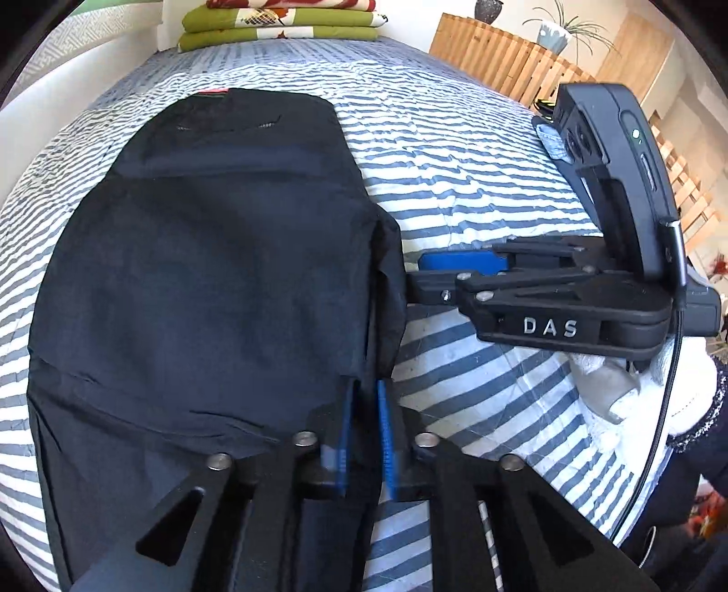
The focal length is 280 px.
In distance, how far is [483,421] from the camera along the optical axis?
0.516 ft

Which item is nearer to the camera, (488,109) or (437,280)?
(437,280)

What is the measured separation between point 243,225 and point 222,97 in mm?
243

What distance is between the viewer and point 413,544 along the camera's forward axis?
0.116 meters

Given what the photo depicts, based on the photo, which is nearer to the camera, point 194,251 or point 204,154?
point 194,251

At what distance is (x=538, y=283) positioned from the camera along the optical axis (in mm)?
98

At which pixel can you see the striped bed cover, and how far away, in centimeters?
(478, 181), 28.1 centimeters

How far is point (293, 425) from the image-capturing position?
126mm

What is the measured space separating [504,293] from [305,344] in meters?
0.099

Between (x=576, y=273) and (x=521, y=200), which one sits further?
(x=521, y=200)

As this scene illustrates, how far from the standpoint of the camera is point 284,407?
130 millimetres

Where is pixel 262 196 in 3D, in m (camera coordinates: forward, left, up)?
(0.183, 0.074, 0.082)

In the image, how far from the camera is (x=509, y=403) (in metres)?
0.166

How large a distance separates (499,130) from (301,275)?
0.513 meters

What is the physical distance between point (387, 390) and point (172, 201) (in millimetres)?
205

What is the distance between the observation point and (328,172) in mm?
200

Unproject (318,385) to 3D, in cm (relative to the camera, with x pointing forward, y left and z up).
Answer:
(13.5, 2.3, -3.8)

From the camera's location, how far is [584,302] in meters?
0.071
